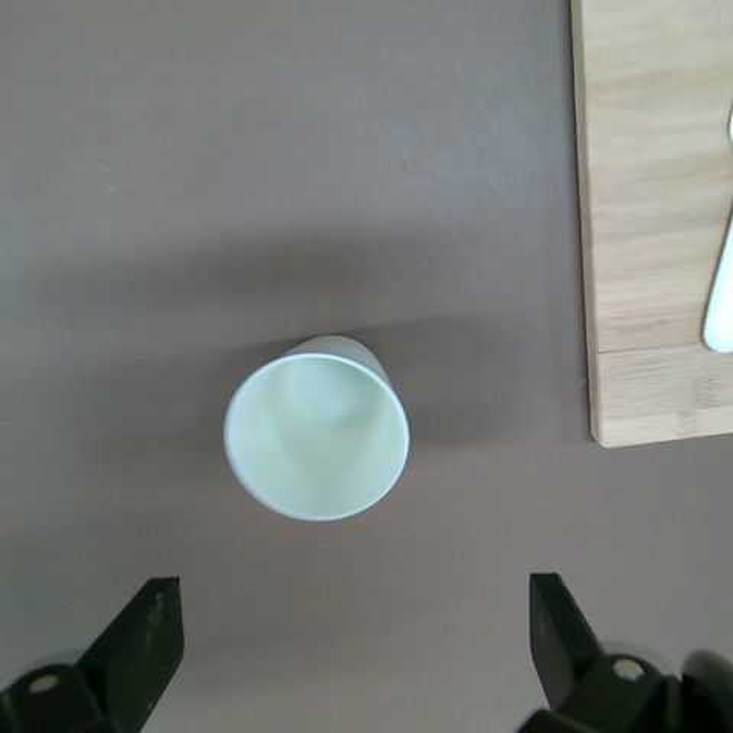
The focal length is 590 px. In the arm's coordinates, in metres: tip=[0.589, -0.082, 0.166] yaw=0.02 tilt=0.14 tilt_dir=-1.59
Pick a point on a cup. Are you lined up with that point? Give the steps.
Cup: at (318, 420)
Going straight down, the gripper lands at: (372, 407)
Gap right in the image ≈ -0.030 m
Gap up in the image ≈ -0.009 m
Image right, in the arm's axes = (cos(yaw), sin(yaw)) = (cos(0.02), sin(0.02)) = (1.000, 0.020)
Image up, in the arm's axes = (-sin(yaw), cos(yaw)) = (-0.020, 1.000)
Move = gap right × image right + gap up × image up = -0.030 × (1.000, 0.020) + (-0.009) × (-0.020, 1.000) = (-0.030, -0.010) m
Goal = tip + move = (0.589, -0.082) + (-0.030, -0.010) = (0.559, -0.092) m
Distance to move = √((-0.030)² + (-0.010)²) = 0.032 m
Lined up (within 0.02 m)? 0.032 ≥ 0.02, so no
